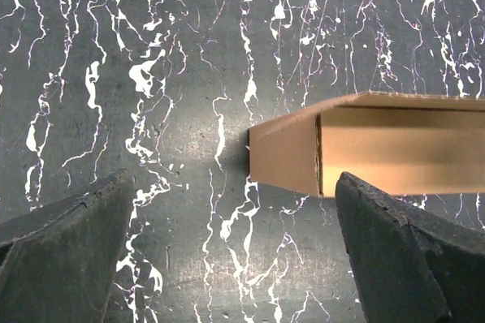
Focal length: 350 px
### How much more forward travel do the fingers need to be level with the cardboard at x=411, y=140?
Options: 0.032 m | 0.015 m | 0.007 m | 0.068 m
0.068 m

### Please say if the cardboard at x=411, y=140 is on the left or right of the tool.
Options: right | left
right

